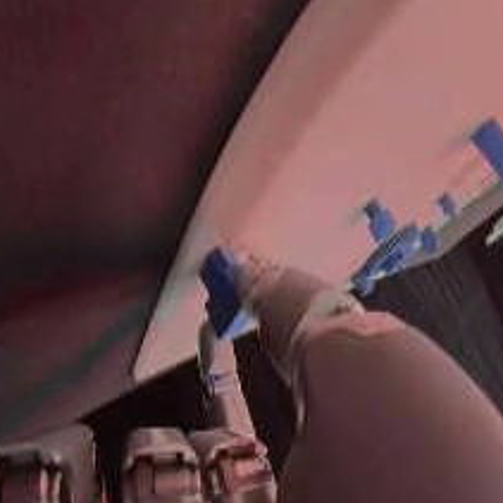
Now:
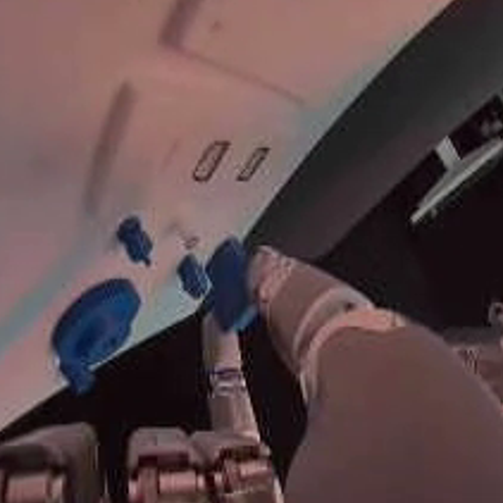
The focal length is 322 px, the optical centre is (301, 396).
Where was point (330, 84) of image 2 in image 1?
out of view
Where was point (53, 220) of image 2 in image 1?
[451, 177]
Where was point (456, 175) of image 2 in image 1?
out of view
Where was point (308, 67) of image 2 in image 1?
out of view
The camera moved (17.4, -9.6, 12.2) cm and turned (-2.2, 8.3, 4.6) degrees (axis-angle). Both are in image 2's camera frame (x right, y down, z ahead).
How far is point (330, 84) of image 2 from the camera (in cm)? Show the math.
Same point in image 1: out of view, so can't triangulate
Estimated depth: about 15.6 cm
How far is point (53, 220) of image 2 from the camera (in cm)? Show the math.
Same point in image 1: (451, 177)
Lens distortion: too large to triangulate
Estimated depth: about 10.0 cm
